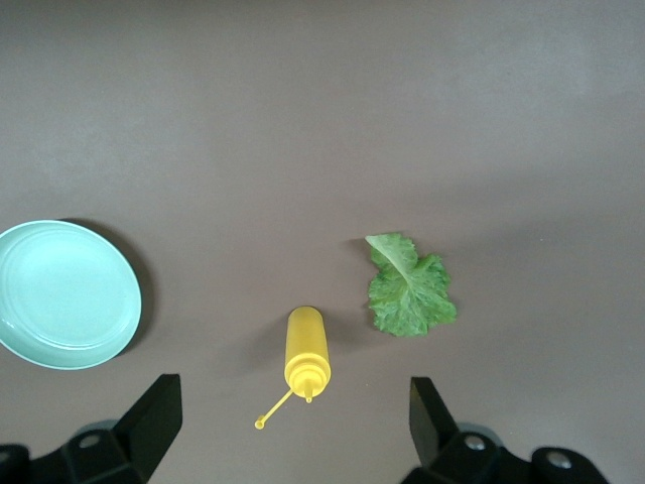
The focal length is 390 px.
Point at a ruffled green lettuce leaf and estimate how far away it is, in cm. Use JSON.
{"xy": [408, 286], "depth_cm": 51.3}
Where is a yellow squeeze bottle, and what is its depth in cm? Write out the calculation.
Position in the image: (307, 353)
Edges: (284, 367), (328, 381)
Apparent size = √((328 - 284)² + (381 - 367)²) = 46 px
Real size ≈ 4.8 cm
Depth = focal length · real size / apparent size = 390 · 4.8 / 46 = 40.7 cm
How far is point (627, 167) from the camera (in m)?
0.509
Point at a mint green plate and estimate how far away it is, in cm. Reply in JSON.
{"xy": [67, 295], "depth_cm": 50.4}
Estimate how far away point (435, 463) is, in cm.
9.6
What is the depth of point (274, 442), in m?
0.576
